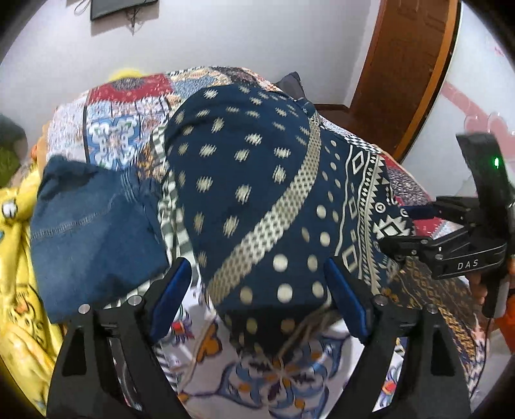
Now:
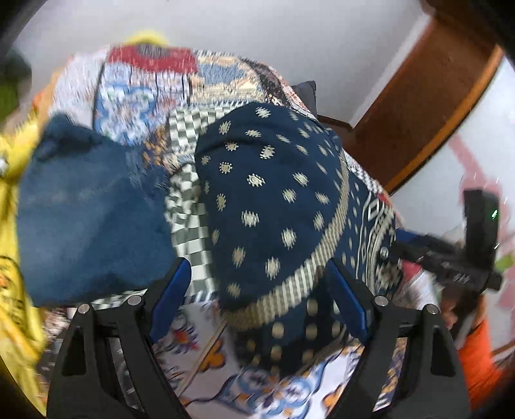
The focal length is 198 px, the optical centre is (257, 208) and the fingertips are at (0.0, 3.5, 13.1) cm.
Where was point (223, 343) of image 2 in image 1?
[217, 329]
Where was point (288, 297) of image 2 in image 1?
[249, 253]
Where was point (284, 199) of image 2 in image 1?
[236, 159]
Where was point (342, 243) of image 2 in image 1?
[317, 196]
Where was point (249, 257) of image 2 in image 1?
[208, 220]
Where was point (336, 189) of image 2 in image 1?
[301, 144]
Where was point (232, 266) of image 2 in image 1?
[196, 234]
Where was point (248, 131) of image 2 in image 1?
[198, 112]
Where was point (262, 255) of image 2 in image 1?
[221, 216]
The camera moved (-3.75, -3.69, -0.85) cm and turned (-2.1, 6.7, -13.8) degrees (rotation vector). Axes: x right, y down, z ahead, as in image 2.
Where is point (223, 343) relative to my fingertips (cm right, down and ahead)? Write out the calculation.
Match in image 1: (217, 329)
Lens distortion: noticeable, but triangulation still works here
Corrected for the turn = (217, 329) rotated by (2.1, -6.7, 13.8) degrees = (166, 308)
Shift in x = 166 - 223 = -57 px
Pixels from centre = 166 - 257 = -91 px
Depth = (focal length * move right - pixels from centre * move ahead) / shift = (198 * (-3.75) - (-91) * (-0.85)) / (-57) = (-742.5 - 77.35) / (-57) = -819.85 / (-57) = 14.4 cm
Right of the camera ~ -3.1 cm
Down from the camera ~ 12.1 cm
Offset = (right, down, depth) - fingertips = (-3.1, 12.1, 14.4) - (0.0, 3.5, 13.1) = (-3.1, 8.6, 1.3) cm
Between the fingers? no
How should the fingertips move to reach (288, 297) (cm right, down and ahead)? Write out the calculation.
Match in image 1: (249, 253)
Lens distortion: small
Corrected for the turn = (249, 253) rotated by (2.1, -6.7, 13.8) degrees = (216, 240)
Shift in x = 216 - 288 = -72 px
Pixels from centre = 216 - 257 = -41 px
Depth = (focal length * move right - pixels from centre * move ahead) / shift = (198 * (-3.75) - (-41) * (-0.85)) / (-72) = (-742.5 - 34.85) / (-72) = -777.35 / (-72) = 10.8 cm
Right of the camera ~ 1.9 cm
Down from the camera ~ 5.3 cm
Offset = (right, down, depth) - fingertips = (1.9, 5.3, 10.8) - (0.0, 3.5, 13.1) = (1.9, 1.8, -2.3) cm
Between the fingers? maybe
